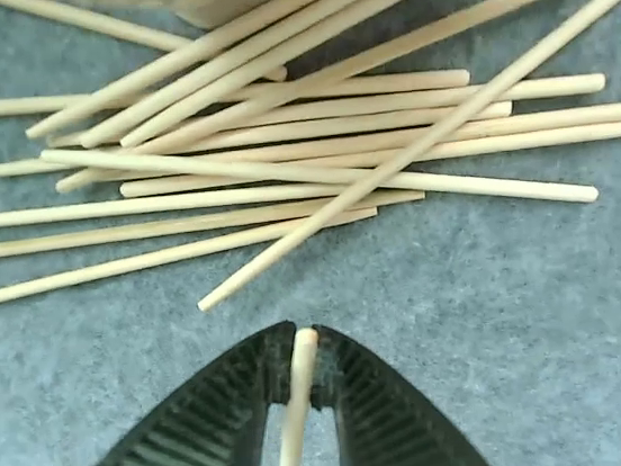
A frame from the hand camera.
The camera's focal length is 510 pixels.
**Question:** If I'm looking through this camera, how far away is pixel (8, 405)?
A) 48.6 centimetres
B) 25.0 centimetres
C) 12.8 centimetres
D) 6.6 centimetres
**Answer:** B)

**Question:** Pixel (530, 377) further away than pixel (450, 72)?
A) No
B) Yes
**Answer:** B)

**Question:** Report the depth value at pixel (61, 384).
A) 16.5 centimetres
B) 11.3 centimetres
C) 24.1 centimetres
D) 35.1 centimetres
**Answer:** C)

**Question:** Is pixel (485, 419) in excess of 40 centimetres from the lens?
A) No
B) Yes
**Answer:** A)

